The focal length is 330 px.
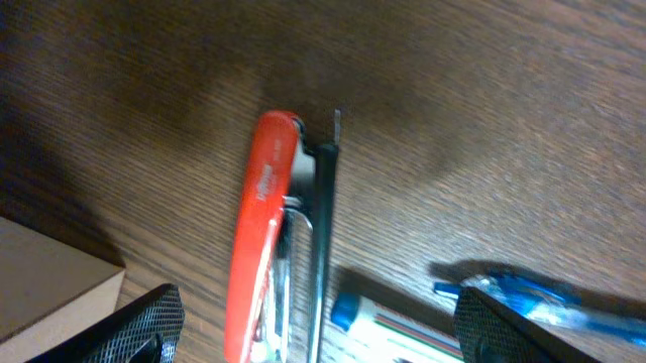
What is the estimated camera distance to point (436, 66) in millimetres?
122

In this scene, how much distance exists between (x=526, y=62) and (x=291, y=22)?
3.47 inches

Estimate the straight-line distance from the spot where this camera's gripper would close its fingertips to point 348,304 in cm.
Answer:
4.0

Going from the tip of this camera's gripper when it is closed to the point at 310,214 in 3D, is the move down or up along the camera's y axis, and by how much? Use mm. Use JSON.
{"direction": "up", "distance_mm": 23}

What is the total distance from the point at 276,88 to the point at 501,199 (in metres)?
0.098

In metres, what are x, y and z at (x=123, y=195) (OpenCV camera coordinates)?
(-0.089, 0.007, 0.147)

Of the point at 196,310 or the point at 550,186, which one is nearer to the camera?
the point at 550,186

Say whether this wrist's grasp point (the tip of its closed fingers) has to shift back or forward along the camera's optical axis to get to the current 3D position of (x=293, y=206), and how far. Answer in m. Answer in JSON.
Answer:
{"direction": "forward", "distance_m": 0.023}

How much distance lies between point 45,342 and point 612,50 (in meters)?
0.228

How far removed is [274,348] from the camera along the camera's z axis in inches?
5.37

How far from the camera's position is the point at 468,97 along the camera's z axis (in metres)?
0.122

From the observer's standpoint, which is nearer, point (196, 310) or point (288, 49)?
point (288, 49)

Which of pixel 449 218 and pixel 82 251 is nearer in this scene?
pixel 449 218

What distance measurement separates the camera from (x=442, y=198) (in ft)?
0.425

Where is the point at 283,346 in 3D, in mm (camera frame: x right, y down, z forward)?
(-16, 71, 139)

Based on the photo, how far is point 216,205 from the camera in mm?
142

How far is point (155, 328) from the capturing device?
0.079 metres

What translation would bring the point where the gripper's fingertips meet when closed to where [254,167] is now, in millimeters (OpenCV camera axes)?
(-22, -39, 19)

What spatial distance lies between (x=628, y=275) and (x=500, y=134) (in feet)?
0.245

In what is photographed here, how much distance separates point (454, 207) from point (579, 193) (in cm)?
4.6

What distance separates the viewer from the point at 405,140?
0.128 m

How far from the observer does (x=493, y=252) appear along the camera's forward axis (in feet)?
0.428

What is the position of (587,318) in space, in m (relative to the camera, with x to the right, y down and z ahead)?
(0.103, 0.053, 0.125)

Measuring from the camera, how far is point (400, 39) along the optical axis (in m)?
0.122

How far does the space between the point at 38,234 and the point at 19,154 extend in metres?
0.038
